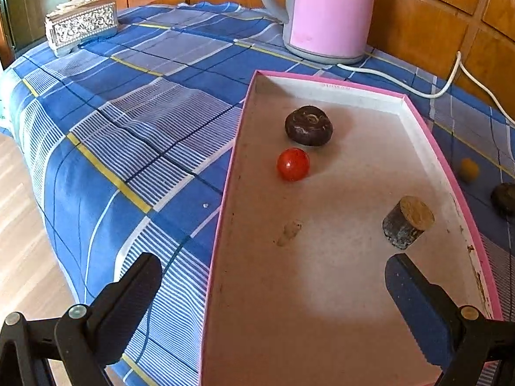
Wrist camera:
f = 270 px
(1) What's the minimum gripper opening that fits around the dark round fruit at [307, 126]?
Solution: I'd put it at 0.044 meters.
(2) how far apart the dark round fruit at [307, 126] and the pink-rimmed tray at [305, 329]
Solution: They're about 0.164 meters apart.
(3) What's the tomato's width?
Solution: Looks like 0.025 meters.
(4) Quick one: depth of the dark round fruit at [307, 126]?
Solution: I'd estimate 0.233 meters.
